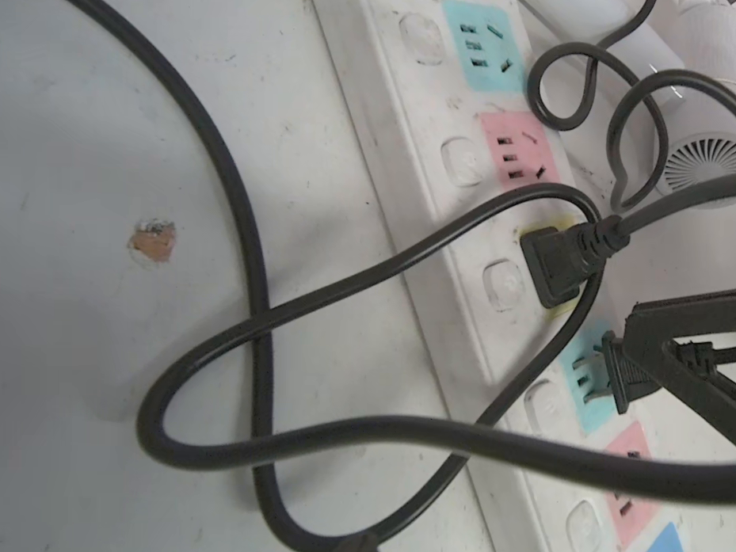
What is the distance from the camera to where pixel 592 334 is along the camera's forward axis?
202 mm

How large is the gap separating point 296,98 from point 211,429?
0.340 feet

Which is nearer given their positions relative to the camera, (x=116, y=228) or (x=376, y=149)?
(x=116, y=228)

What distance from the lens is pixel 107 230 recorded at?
167mm

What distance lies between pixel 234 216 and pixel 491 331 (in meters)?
0.086

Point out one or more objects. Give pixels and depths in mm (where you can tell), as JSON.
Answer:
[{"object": "black two-pin plug", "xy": [626, 375], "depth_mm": 188}, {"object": "cords", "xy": [205, 131]}, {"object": "power strip", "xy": [370, 8], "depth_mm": 190}]

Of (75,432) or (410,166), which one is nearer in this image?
(75,432)

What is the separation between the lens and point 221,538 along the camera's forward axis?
0.162 metres

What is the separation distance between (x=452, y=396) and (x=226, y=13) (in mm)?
142

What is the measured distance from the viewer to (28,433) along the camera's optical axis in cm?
15.1

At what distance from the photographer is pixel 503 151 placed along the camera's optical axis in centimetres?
20.3

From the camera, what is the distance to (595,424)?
19.4cm

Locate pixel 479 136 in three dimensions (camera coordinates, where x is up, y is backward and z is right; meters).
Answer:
(0.050, -0.200, 0.042)

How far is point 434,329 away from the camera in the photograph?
0.618 ft

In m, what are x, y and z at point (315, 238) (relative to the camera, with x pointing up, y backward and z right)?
(0.011, -0.191, -0.015)

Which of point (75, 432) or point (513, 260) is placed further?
point (513, 260)

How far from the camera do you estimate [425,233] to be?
0.186m

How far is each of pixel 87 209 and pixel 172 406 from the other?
0.052 meters
